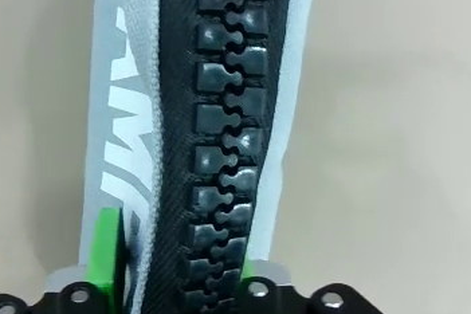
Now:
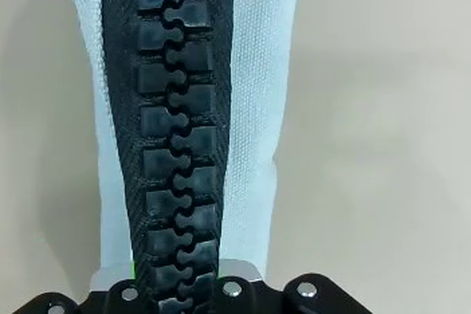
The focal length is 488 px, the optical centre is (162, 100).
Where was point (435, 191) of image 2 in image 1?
[431, 189]
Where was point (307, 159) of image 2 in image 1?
[303, 158]
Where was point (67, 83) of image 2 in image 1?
[64, 84]
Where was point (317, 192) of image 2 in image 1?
[313, 191]
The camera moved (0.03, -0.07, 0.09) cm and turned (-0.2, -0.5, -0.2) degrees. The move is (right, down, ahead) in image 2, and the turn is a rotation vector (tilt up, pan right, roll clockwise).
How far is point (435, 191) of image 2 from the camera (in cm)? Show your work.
In image 1: (431, 189)
Lens distortion: too large to triangulate
Estimated depth ≈ 19.5 cm
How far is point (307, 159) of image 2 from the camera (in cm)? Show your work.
In image 1: (303, 158)
Lens distortion: too large to triangulate
Estimated depth ≈ 19.2 cm
